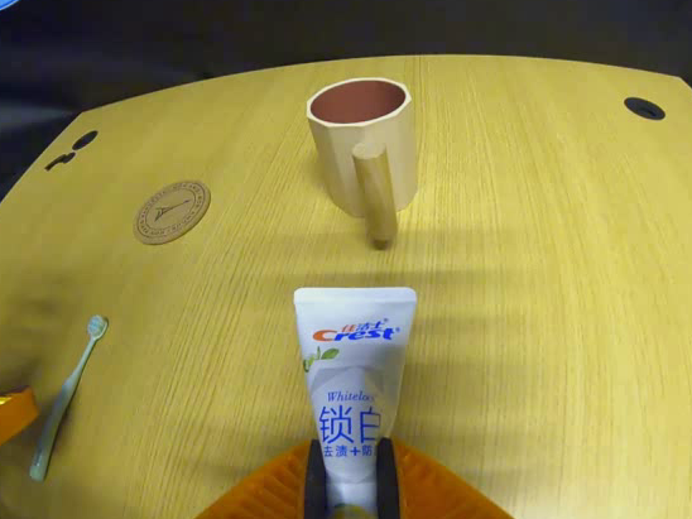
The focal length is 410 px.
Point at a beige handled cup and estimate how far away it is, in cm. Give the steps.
Pixel: (359, 110)
Edge pixels: (320, 156), (414, 148)
Span in the image = √((414 − 320)² + (156 − 148)²) = 94 px
True span ≈ 7.2 cm
Distance from the camera = focal length × true span / span in the image = 410 × 7.2 / 94 = 31.4 cm
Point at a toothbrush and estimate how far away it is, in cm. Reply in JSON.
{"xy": [95, 325], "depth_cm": 31.9}
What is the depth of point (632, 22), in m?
0.343
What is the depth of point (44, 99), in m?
0.588
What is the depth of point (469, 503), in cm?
9.3
